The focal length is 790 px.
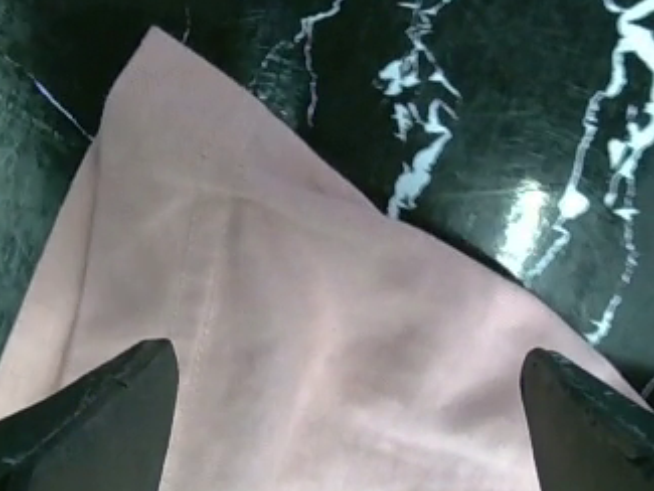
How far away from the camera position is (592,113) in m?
0.174

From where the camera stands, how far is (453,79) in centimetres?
16.3

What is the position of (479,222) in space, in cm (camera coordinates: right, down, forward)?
(3.5, -0.5, 17.7)

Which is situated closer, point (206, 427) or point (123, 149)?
point (123, 149)

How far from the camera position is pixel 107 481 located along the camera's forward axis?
11.1 centimetres

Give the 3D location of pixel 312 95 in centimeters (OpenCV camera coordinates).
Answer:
(-0.3, -3.0, 15.8)

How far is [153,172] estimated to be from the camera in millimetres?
151

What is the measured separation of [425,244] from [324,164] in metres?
0.027

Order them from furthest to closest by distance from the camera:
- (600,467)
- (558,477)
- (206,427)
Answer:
(206,427), (558,477), (600,467)

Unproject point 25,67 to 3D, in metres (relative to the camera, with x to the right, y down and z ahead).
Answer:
(-0.055, -0.032, 0.144)

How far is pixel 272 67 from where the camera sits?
154 mm

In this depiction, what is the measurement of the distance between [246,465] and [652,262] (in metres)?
0.111

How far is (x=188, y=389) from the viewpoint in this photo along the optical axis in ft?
0.555

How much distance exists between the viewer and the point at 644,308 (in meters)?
0.198

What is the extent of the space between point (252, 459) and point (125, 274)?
0.180ft

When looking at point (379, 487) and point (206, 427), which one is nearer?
point (206, 427)

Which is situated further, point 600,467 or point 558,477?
point 558,477

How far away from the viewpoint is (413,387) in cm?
18.1

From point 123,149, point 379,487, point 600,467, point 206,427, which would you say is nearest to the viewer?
point 600,467

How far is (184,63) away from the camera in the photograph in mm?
148

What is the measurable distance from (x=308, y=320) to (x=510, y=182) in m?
0.055

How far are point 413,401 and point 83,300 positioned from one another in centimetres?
7.7

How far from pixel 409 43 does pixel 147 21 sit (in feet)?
0.167
